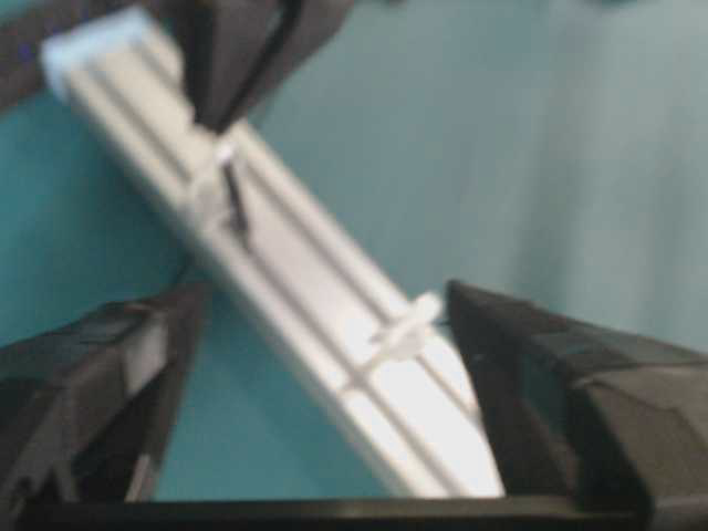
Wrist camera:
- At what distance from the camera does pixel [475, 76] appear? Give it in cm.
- The camera is 45.5 cm from pixel [475, 76].
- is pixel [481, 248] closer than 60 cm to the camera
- yes
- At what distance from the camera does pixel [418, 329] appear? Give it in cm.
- 31.5 cm.
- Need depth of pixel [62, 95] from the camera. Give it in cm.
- 38.5 cm or so.
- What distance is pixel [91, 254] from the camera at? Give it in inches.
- Close to 13.8 in.
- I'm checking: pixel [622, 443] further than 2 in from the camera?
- yes
